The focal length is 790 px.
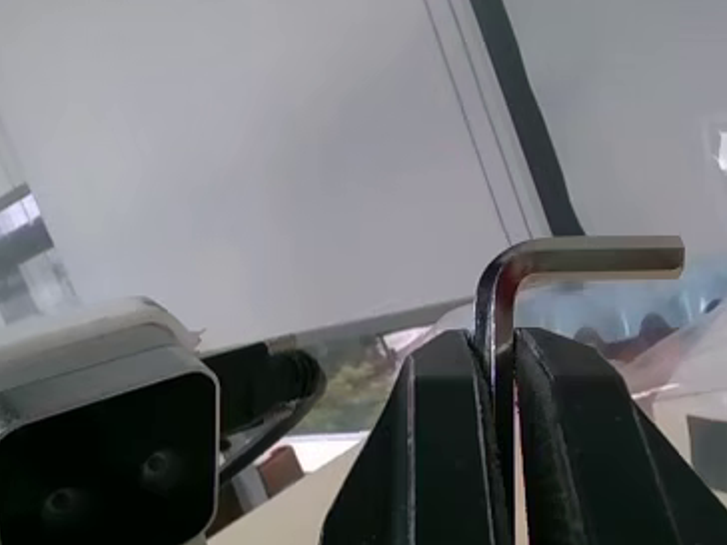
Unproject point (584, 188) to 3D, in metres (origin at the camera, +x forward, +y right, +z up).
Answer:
(0.904, 0.255, 0.096)

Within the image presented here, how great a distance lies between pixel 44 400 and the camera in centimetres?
12.8

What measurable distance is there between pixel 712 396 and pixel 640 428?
343mm

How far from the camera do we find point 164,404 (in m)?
0.14

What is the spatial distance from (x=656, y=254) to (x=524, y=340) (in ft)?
0.08

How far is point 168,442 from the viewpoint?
0.14 m

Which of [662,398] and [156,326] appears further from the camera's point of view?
[662,398]

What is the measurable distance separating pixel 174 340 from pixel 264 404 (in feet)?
0.12

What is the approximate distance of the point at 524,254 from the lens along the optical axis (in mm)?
98

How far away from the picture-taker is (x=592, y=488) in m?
0.06

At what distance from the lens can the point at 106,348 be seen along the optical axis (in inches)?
5.53

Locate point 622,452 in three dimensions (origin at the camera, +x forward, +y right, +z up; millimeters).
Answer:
(68, 23, -16)

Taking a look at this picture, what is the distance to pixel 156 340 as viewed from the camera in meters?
0.15

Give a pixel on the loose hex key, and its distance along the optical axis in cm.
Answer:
(582, 258), 9.8 cm

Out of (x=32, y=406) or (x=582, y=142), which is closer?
(x=32, y=406)

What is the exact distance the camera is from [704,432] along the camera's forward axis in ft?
1.23

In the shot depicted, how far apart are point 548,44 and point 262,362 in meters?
0.78

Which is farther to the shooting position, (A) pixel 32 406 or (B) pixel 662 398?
(B) pixel 662 398
